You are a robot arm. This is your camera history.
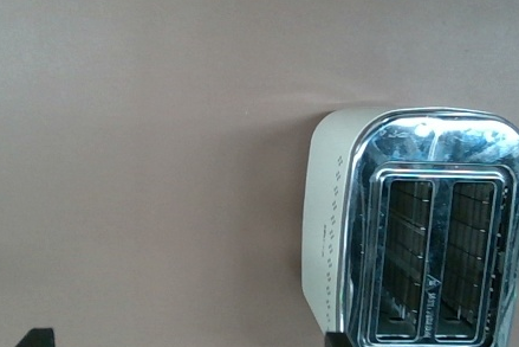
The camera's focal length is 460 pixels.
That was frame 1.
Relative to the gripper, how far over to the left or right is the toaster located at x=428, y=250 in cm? 18.5 cm right
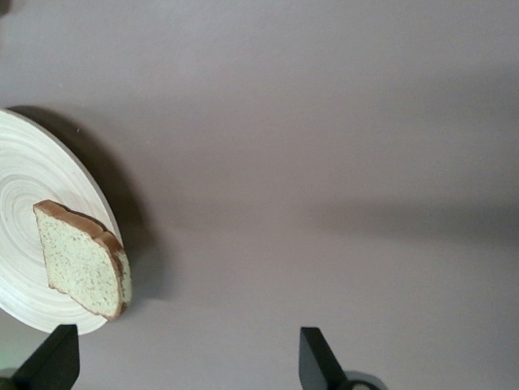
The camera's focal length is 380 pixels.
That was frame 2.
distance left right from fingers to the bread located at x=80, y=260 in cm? 13.6 cm left
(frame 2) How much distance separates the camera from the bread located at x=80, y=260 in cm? 40.9 cm
